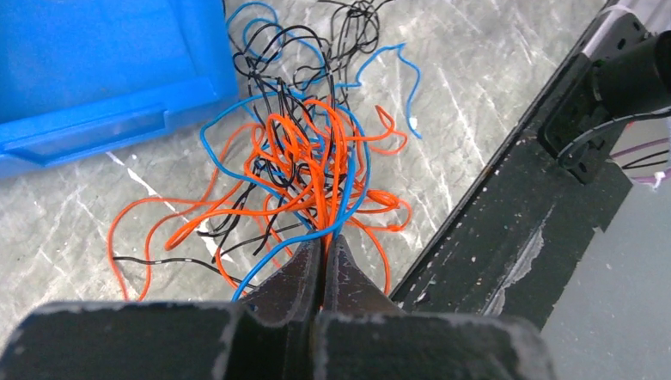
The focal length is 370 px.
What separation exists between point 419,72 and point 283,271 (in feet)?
0.838

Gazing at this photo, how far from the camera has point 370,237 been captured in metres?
0.276

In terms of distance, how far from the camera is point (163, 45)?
0.825 ft

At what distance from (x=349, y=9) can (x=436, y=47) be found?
81 mm

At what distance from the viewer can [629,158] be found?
1.188ft

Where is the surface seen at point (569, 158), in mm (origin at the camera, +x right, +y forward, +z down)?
(213, 330, -28)

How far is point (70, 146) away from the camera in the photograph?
19.6 cm

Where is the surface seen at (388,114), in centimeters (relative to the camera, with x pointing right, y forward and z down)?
(4.3, 29.6, -6.0)

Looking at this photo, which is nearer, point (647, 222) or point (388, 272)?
point (388, 272)

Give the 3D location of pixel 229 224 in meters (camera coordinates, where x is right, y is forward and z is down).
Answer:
(-0.071, 0.250, 0.023)

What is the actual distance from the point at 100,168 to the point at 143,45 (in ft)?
0.282

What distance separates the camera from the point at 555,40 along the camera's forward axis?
1.187 ft

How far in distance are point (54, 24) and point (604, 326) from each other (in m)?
0.483

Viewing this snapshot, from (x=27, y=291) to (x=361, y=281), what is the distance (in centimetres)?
22.1

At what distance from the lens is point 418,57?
312 millimetres

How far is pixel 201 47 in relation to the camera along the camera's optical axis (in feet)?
0.648

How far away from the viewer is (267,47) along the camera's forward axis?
0.906 ft

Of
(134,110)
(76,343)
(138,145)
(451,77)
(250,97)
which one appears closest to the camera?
(76,343)

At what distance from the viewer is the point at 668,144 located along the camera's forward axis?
382 millimetres

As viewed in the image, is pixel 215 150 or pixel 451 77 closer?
pixel 215 150

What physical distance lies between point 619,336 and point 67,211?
448mm

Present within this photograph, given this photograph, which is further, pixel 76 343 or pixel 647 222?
pixel 647 222

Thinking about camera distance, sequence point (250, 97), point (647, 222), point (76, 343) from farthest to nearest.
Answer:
point (647, 222)
point (250, 97)
point (76, 343)
